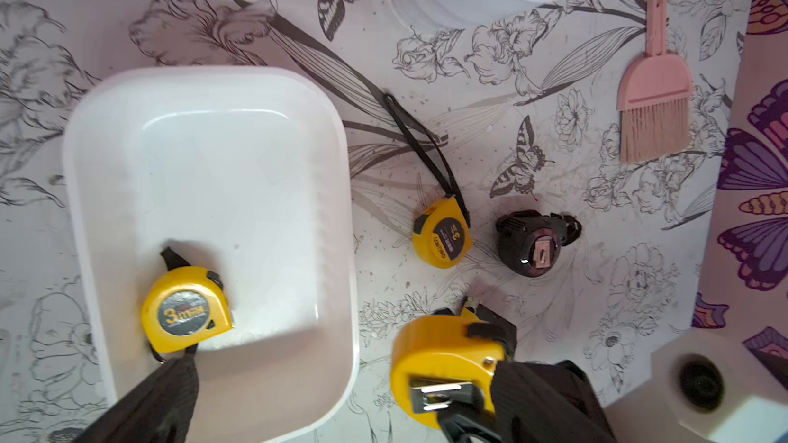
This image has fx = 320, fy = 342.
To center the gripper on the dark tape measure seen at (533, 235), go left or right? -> right
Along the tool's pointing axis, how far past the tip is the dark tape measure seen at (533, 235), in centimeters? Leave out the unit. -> 20.6
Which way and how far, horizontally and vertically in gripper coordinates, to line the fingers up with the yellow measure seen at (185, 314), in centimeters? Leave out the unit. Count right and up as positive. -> [-12.1, -9.0]
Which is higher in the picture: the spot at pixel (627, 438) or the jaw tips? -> the jaw tips
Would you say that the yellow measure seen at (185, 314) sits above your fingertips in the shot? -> yes
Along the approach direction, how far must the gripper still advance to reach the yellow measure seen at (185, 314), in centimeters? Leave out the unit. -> 11.2
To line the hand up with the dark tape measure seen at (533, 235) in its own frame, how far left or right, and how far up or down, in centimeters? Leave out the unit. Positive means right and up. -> [18.3, -8.6]
